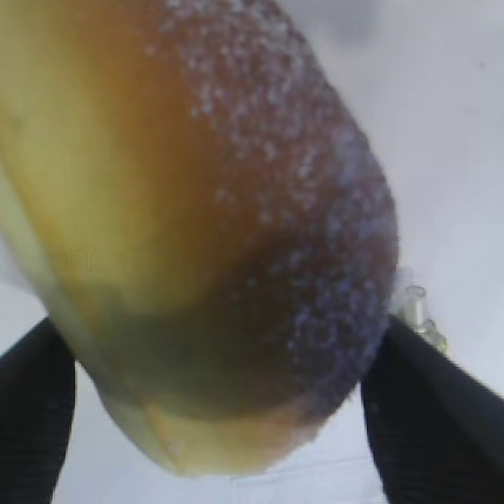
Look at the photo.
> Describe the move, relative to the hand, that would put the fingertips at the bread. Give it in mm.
Left: 7 mm, up: 52 mm, back: 35 mm.
